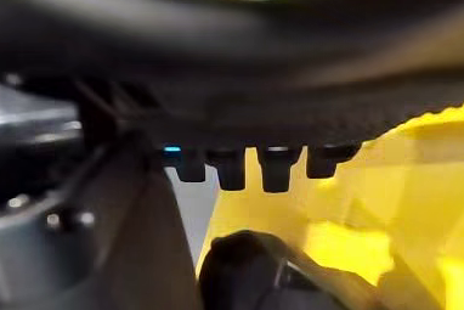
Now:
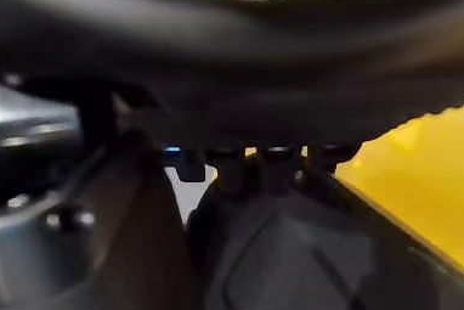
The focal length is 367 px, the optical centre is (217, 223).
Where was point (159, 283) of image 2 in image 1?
on the gripper
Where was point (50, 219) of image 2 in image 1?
on the gripper
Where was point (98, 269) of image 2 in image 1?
on the gripper
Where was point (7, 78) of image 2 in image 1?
on the gripper
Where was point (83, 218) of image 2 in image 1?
on the gripper
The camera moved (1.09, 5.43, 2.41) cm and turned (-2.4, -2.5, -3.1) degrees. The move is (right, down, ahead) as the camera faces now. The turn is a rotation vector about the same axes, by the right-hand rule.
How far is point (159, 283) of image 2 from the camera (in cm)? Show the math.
Same point in image 1: it moves with the camera, so can't triangulate
Depth ~ 6.3 cm
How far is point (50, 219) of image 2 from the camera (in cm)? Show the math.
Same point in image 1: it moves with the camera, so can't triangulate
Depth ~ 4.4 cm
